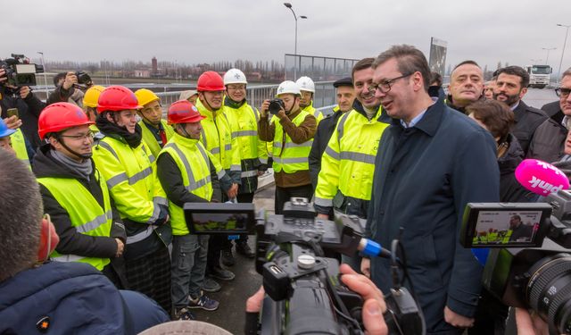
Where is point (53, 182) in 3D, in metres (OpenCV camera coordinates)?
(-1.43, 0.09, 2.23)

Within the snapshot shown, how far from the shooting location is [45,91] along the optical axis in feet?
25.7

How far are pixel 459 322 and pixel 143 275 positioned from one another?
242 cm

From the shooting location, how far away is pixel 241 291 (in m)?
3.90

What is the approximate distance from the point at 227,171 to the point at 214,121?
26.0 inches

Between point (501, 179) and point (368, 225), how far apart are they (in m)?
1.08

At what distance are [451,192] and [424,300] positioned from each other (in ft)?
2.05

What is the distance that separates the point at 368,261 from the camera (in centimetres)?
251

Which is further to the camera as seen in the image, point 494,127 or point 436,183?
point 494,127

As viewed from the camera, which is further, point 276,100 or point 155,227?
point 276,100

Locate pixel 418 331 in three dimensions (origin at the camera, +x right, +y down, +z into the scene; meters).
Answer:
(0.37, 0.46, 1.00)

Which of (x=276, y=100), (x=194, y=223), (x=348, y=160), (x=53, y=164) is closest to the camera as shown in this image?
(x=194, y=223)

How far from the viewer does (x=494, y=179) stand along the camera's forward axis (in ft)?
6.00

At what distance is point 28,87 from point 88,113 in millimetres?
1165

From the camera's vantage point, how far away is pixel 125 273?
2.93 meters

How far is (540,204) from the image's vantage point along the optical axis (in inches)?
51.9

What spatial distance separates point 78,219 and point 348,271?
2.02 m

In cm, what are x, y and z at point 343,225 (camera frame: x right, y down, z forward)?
(18, 18, 111)

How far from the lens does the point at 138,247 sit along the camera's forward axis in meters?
3.01

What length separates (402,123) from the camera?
212 cm

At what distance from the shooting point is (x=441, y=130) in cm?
192

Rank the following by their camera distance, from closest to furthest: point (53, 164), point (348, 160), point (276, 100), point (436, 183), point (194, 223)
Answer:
point (194, 223), point (436, 183), point (53, 164), point (348, 160), point (276, 100)

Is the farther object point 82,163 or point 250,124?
point 250,124
